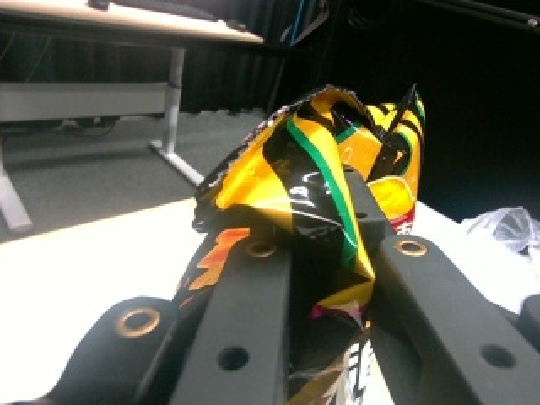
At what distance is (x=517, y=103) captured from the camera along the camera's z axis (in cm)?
109.9

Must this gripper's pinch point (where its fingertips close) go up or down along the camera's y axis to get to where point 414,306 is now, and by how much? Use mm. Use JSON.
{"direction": "down", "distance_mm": 22}

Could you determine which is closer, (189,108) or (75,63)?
(75,63)

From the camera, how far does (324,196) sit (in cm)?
7.9

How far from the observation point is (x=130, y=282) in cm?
38.3

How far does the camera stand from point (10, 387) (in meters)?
0.271

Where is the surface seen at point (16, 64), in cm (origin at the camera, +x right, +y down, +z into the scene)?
(-114.0, -61.9, 169.7)

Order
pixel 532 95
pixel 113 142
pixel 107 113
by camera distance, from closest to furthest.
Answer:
pixel 532 95, pixel 107 113, pixel 113 142

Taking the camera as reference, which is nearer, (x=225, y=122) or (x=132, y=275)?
(x=132, y=275)

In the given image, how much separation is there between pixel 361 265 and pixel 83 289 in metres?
0.357

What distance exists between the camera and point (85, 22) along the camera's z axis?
3.130 ft

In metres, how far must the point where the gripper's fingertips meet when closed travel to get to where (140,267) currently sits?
0.341

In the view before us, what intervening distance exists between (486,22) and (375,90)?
1.493 feet

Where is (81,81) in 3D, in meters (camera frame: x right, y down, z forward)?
(-0.975, -0.627, 1.945)

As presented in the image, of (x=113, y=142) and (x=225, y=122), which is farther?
(x=225, y=122)

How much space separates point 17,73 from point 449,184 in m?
1.925

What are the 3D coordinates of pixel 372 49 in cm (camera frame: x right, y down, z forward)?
(41.3, -61.5, 145.3)

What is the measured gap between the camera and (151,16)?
128.7 cm

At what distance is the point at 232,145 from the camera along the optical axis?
2393mm

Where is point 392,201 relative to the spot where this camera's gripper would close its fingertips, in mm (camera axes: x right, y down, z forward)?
(34, 4, 22)

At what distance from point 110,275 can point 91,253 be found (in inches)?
1.64

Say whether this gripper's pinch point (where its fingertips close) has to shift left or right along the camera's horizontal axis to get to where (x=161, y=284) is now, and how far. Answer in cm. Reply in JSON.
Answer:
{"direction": "left", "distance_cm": 12.4}

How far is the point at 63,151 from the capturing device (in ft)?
6.081

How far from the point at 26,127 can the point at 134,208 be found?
815 millimetres

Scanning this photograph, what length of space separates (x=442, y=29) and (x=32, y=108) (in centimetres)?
159.5

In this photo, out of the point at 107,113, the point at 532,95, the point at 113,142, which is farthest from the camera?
the point at 113,142

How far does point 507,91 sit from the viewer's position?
43.88 inches
